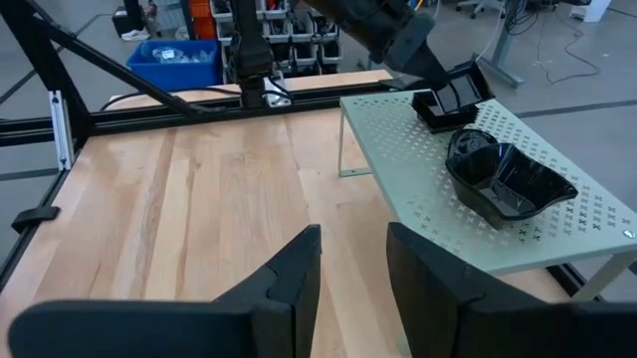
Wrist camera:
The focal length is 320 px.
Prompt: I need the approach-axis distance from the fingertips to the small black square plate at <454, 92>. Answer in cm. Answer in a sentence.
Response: Along the tool axis, the small black square plate at <454, 92> sits beyond the tool tip by 30.6cm.

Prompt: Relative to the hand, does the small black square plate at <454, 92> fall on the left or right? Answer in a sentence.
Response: In the photo, the small black square plate at <454, 92> is found to the right of the gripper.

